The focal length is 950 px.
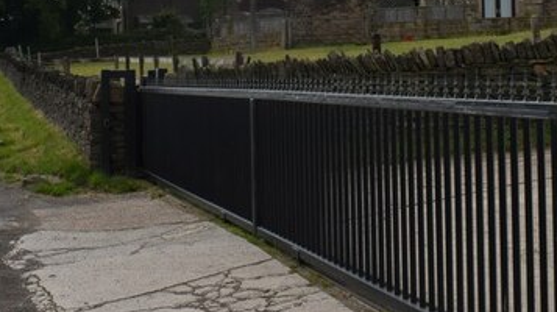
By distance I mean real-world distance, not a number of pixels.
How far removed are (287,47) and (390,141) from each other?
32636 millimetres

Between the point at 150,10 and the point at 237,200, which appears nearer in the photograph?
the point at 237,200

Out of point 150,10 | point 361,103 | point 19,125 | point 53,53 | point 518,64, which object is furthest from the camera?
point 150,10

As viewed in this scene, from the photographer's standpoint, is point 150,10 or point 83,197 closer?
point 83,197

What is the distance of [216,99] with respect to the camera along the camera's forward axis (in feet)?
29.3

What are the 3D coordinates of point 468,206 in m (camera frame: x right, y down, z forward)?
(0.94, 0.25, 4.63)

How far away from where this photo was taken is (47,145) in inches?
628

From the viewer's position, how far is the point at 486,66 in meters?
13.7

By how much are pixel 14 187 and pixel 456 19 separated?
25.0 metres

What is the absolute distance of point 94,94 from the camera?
41.4 ft

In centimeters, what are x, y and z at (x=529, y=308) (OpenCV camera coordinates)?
(109, 66, 406)

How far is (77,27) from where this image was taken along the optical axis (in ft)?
197

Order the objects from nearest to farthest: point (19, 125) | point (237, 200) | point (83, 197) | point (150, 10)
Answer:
1. point (237, 200)
2. point (83, 197)
3. point (19, 125)
4. point (150, 10)

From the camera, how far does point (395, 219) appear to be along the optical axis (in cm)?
545

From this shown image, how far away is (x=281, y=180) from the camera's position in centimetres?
732

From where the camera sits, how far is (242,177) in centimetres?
834

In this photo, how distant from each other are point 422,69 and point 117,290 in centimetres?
740

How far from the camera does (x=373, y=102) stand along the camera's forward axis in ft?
18.4

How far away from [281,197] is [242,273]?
2.51 ft

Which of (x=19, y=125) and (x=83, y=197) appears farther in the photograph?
(x=19, y=125)

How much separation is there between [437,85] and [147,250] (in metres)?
3.68

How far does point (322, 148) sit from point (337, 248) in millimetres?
686

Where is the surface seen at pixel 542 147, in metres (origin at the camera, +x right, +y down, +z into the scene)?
(1.11, -0.04, 3.90)
